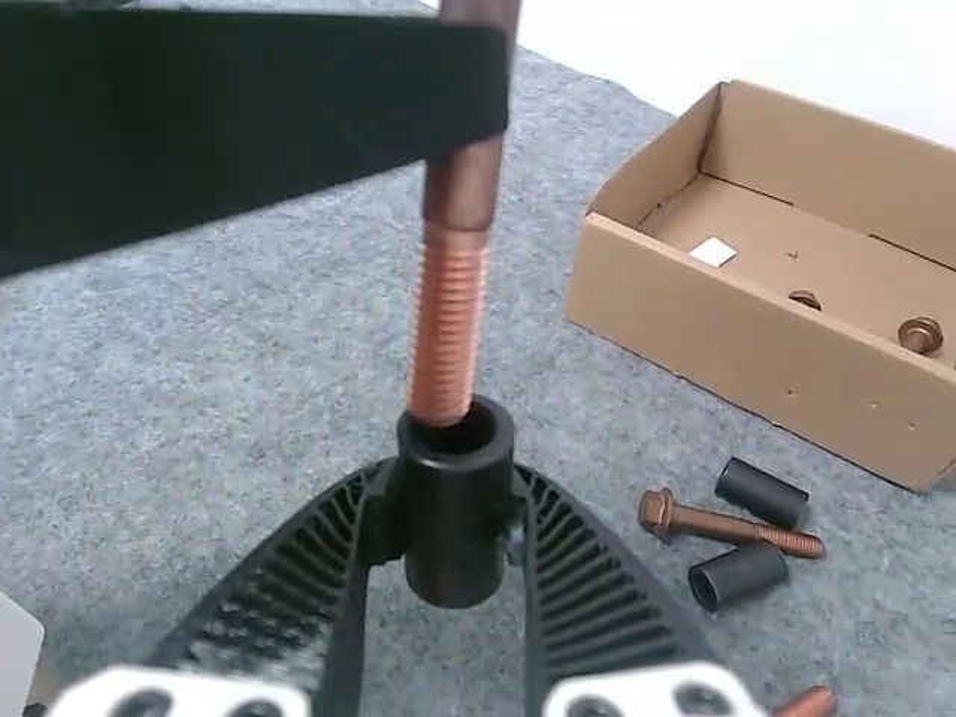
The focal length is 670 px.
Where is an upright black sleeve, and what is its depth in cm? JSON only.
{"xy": [456, 501], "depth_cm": 10.7}
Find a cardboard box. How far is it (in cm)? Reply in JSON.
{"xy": [717, 320], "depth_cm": 30.7}
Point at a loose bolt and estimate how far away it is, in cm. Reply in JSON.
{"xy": [728, 523], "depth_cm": 27.8}
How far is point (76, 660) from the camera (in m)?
0.238
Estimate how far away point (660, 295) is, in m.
0.317
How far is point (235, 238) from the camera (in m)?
0.393
